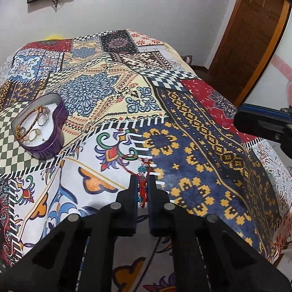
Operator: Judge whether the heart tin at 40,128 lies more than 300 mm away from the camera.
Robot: No.
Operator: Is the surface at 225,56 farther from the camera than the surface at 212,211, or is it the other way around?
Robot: Farther: the surface at 225,56
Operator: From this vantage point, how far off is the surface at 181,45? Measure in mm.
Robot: Around 1367 mm.
